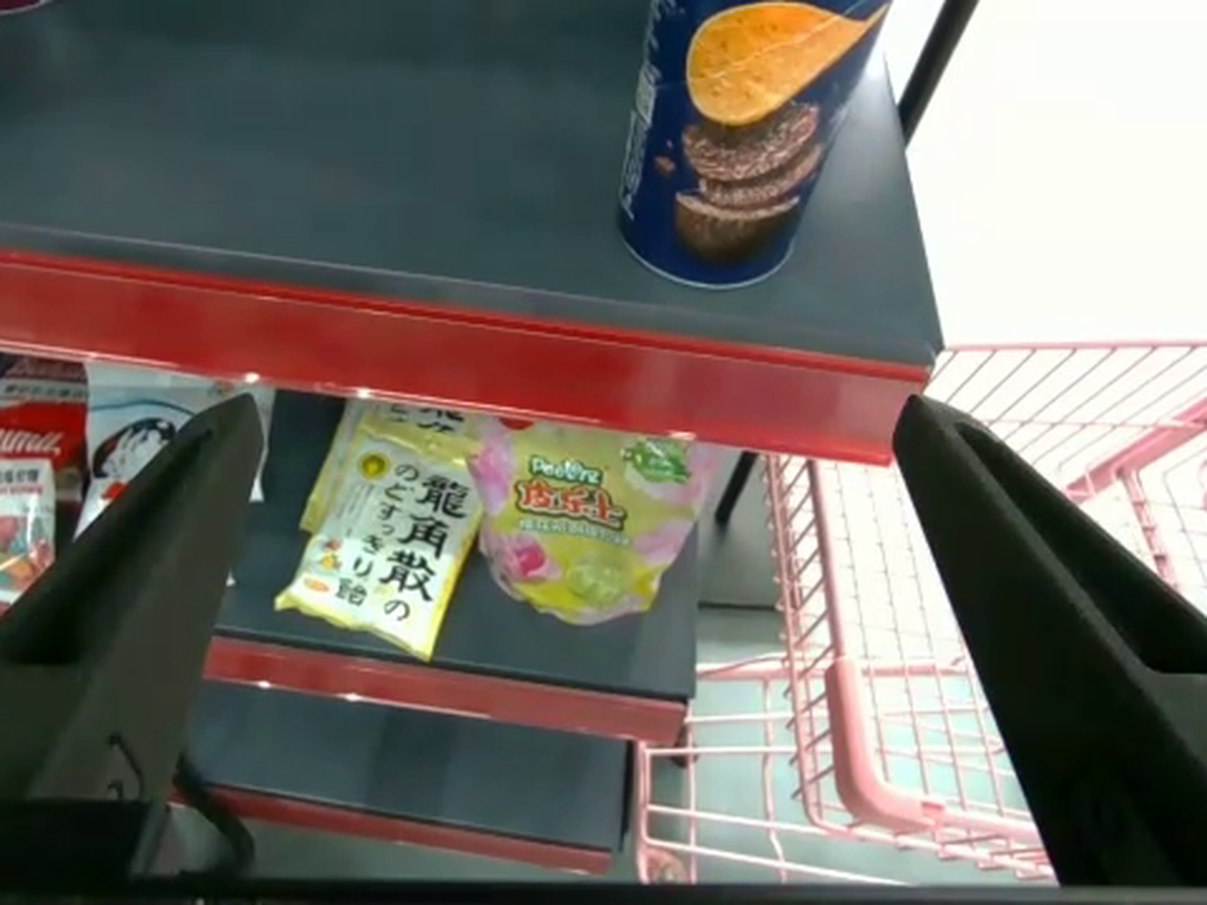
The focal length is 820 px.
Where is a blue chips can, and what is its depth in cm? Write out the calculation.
Location: (740, 126)
Edge pixels: (632, 113), (827, 149)
Size in pixels = √((827 − 632)² + (149 − 113)²) = 198 px
Real size ≈ 6.2 cm
Depth = focal length × real size ÷ size in pixels = 820 × 6.2 ÷ 198 = 25.7 cm
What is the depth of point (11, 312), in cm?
31.1
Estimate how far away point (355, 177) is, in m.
0.32
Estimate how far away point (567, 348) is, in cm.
29.2
